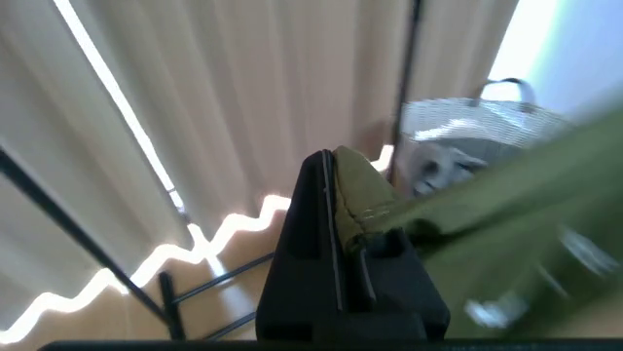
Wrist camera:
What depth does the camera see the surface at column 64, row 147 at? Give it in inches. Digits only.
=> 29.0
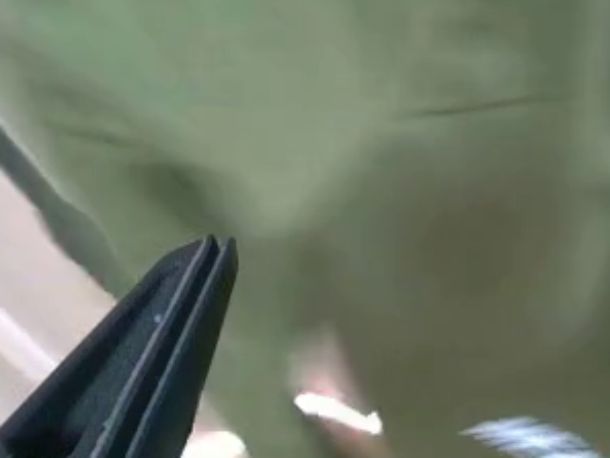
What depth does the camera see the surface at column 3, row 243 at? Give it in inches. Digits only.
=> 36.7
